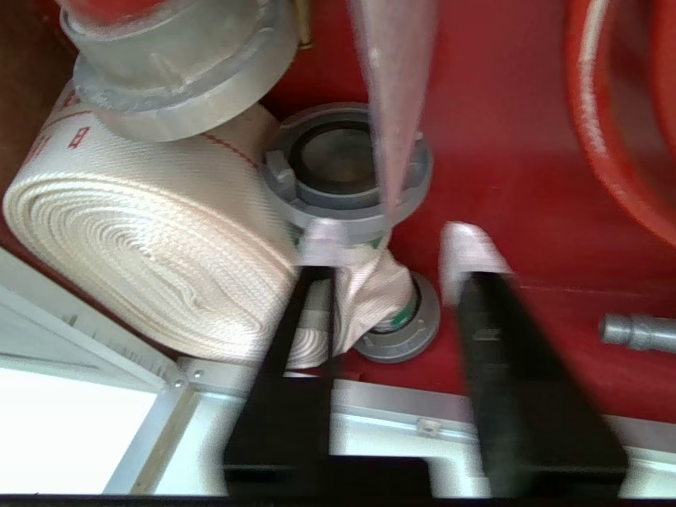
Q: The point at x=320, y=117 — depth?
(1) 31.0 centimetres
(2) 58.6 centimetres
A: 1
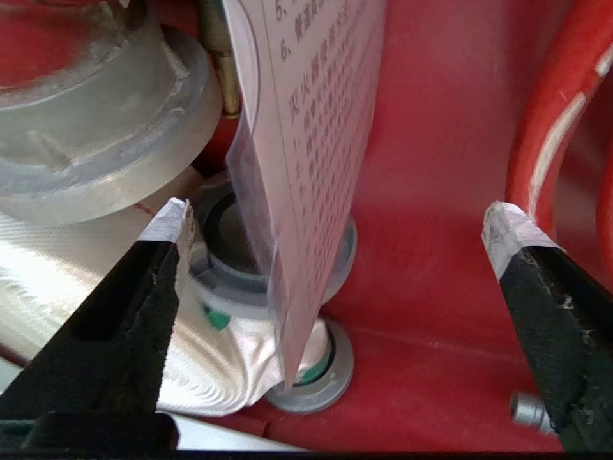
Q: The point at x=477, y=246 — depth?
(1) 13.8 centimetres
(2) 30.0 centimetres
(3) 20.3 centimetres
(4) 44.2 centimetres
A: 2
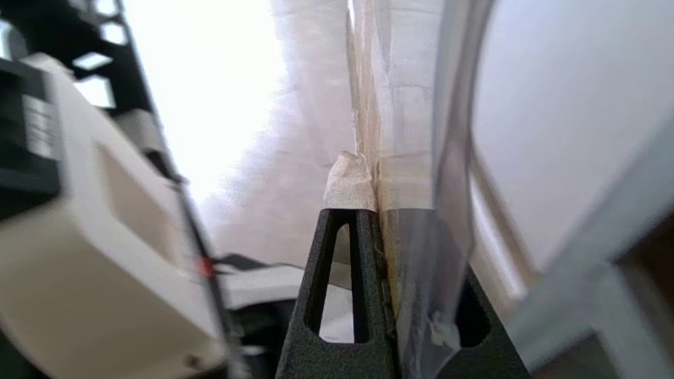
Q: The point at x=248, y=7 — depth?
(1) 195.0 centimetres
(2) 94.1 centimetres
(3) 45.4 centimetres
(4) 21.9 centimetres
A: 1
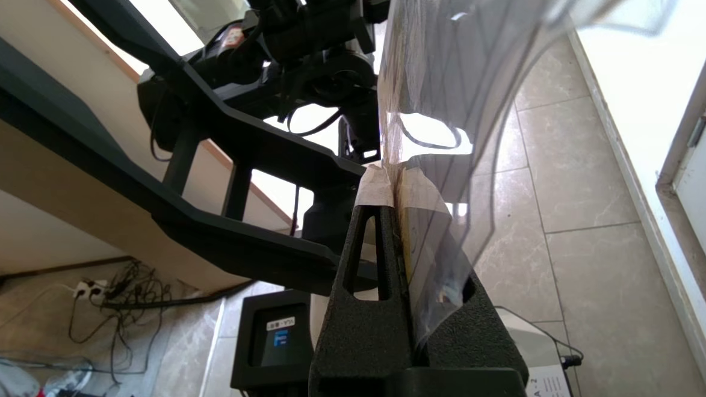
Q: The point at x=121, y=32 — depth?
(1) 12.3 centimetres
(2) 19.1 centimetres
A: 2
